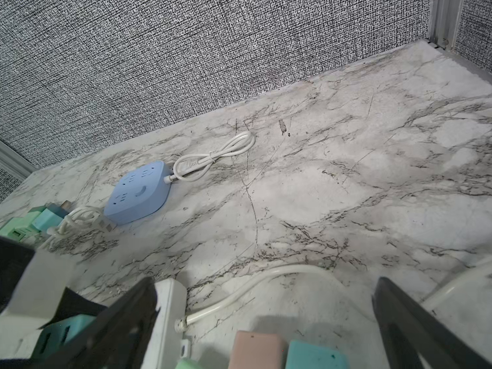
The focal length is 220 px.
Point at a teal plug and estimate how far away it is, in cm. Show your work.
Position in the image: (315, 355)
Edges: (287, 354), (345, 354)
Apparent size = 345 − 287 = 58 px
Actual size ≈ 4.1 cm
Depth = focal length × actual size ÷ apparent size = 220 × 4.1 ÷ 58 = 15.6 cm
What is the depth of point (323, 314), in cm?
18.9
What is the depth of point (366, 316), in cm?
17.9
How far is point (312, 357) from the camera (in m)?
0.15
